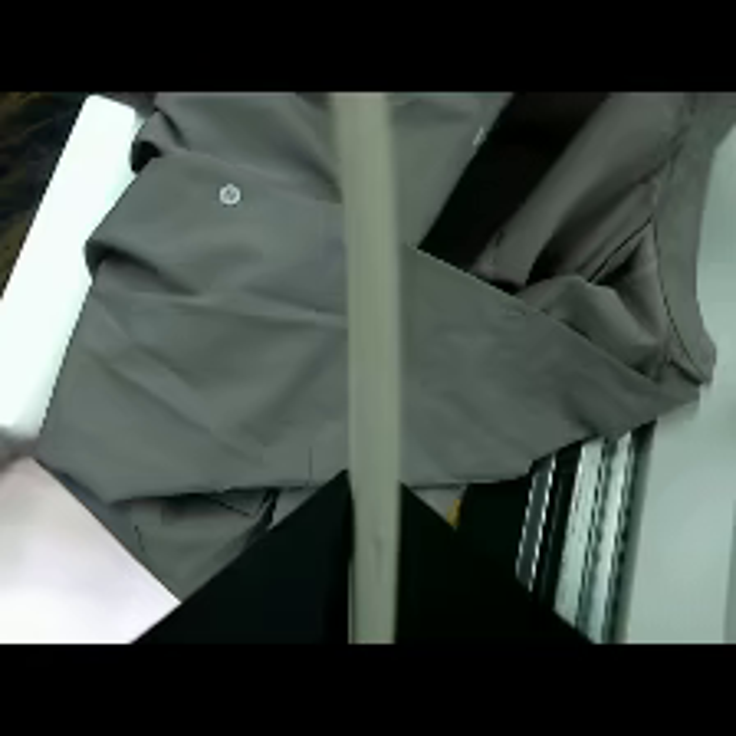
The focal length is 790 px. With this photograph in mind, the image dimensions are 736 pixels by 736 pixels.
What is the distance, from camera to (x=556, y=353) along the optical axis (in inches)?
18.89

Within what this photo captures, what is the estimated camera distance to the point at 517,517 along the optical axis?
1.593 ft

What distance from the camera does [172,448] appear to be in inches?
16.96

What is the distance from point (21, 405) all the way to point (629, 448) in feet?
1.22

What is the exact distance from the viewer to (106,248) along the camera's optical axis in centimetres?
45.4

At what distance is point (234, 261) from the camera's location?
0.45 m

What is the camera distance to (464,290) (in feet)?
1.54

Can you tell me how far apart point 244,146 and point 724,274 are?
0.34m

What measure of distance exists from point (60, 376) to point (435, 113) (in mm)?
269

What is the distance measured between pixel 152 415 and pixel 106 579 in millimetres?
94

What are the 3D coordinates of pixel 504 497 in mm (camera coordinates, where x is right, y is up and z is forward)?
(100, -73, 489)

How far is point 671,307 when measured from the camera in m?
0.51

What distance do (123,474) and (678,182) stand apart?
1.342 feet

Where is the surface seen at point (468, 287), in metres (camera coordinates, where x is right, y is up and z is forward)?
(0.075, 0.056, 0.470)

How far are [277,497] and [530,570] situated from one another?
16.1cm

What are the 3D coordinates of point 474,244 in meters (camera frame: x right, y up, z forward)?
(0.087, 0.089, 0.519)

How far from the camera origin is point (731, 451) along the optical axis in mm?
510

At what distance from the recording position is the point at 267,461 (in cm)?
43.8
